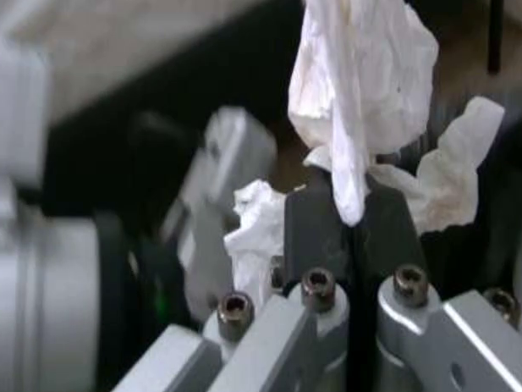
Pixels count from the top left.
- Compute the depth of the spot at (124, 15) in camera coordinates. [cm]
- 56.8 cm.
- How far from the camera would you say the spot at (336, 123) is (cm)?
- 12.1 cm.
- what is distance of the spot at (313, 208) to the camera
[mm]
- 122 mm.
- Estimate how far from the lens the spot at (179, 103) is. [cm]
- 65.7 cm.
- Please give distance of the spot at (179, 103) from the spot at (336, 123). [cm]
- 56.4 cm.
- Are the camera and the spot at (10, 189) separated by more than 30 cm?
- No.
